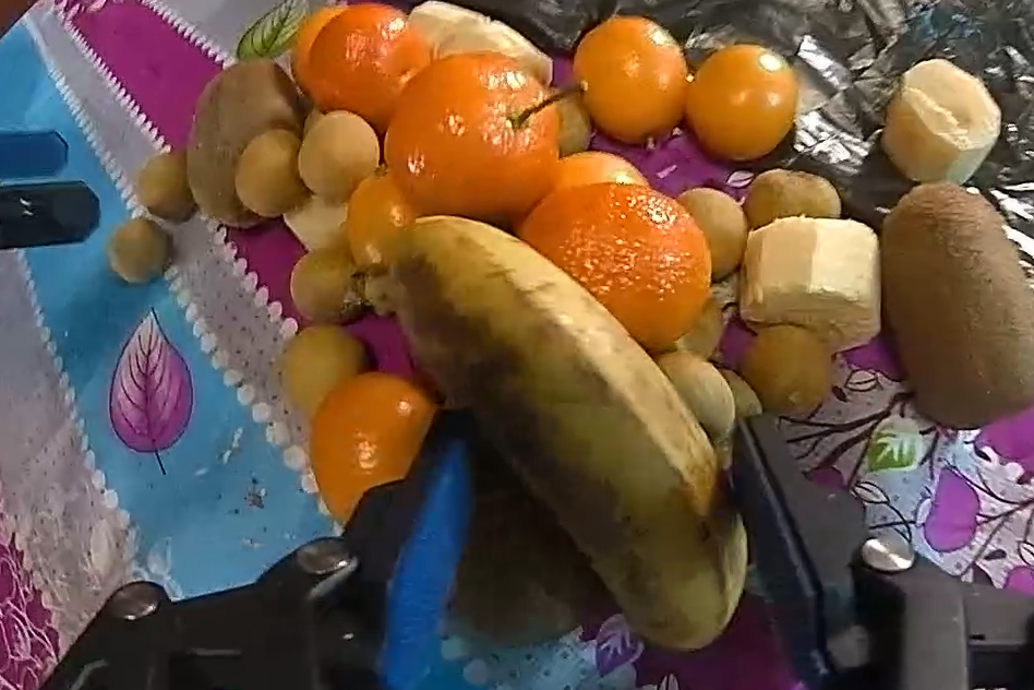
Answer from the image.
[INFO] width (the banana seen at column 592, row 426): 1.2 in
